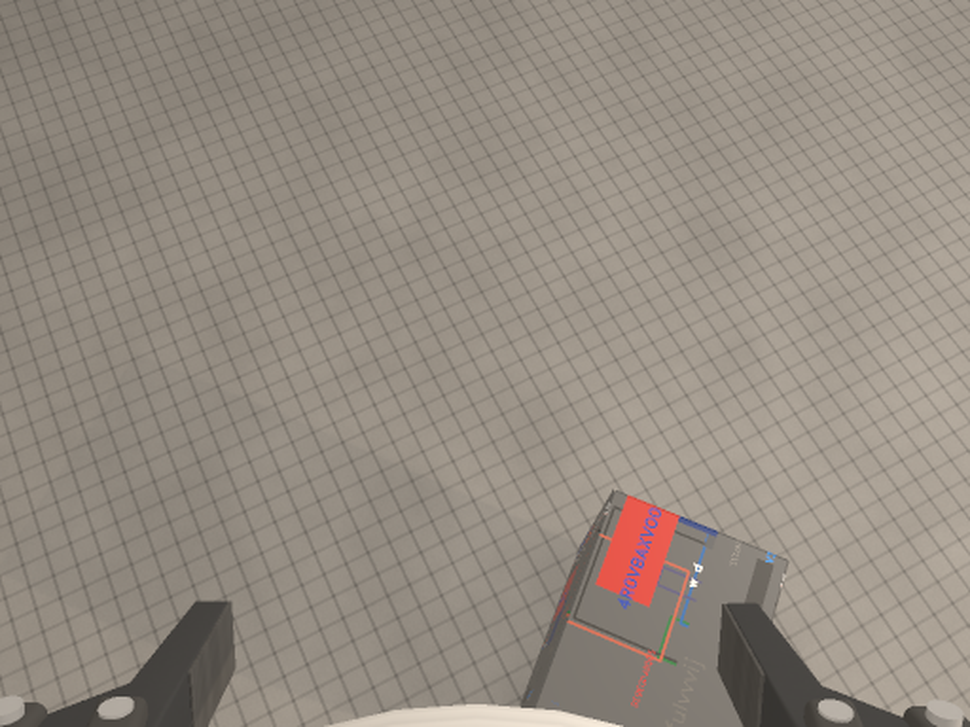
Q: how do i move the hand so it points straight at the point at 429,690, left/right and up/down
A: Move 18mm to the left and 101mm down to align with the point at 429,690.
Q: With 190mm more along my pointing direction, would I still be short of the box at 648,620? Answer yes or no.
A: No.
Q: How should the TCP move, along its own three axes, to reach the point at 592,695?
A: 30mm to the right, 57mm down and 67mm forward to reach the point at 592,695.
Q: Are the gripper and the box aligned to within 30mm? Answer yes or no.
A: No.
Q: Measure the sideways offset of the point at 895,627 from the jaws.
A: From here, 154mm to the right.
